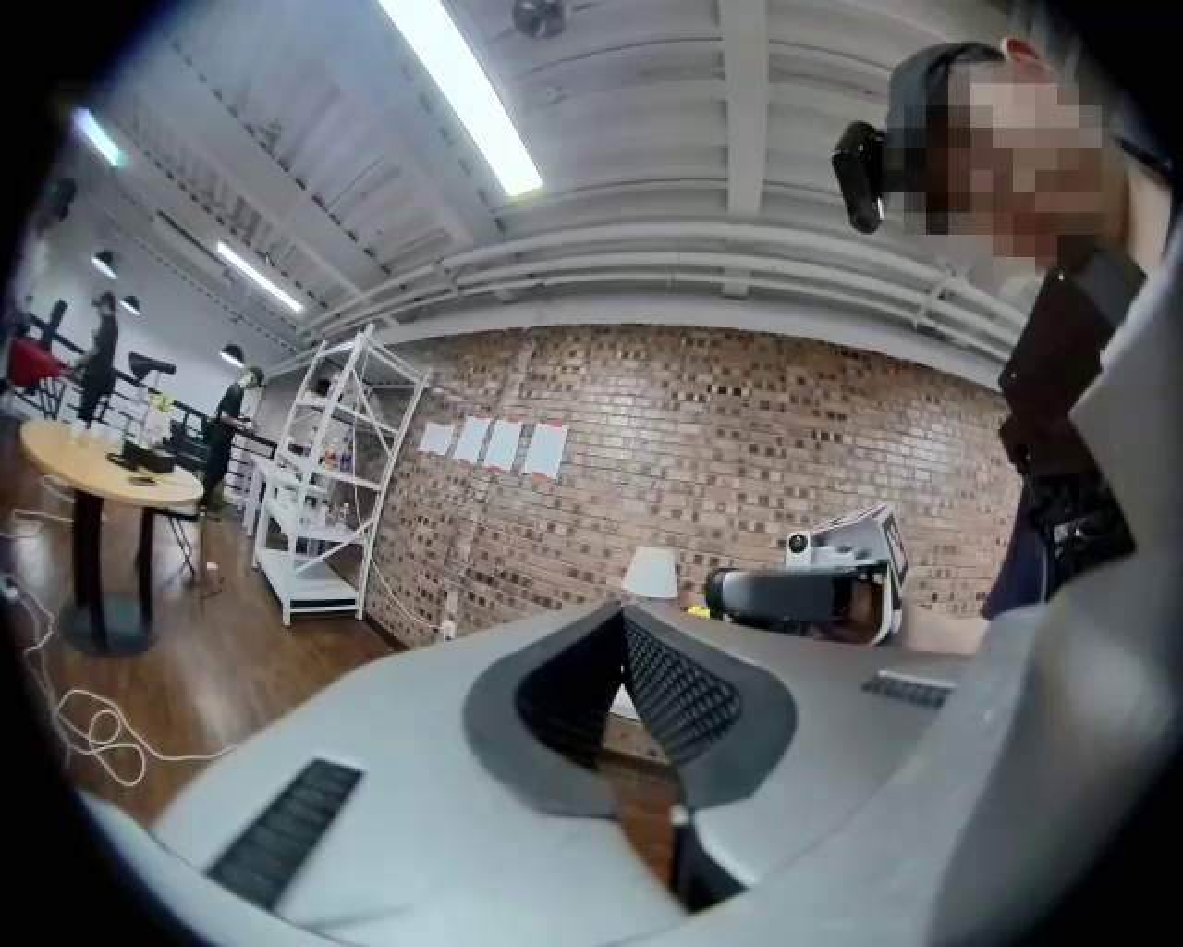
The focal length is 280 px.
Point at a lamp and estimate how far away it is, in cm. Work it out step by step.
Location: (647, 574)
Endpoints: (626, 570), (678, 575)
Size in pixels = sqrt((678 - 626)**2 + (575 - 570)**2) = 52 px
Actual size ~ 19.5 cm
Depth = focal length * actual size / size in pixels = 280 * 19.5 / 52 = 105.0 cm
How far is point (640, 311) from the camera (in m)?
1.639
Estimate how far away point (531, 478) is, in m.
1.475
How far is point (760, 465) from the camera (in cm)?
120.8
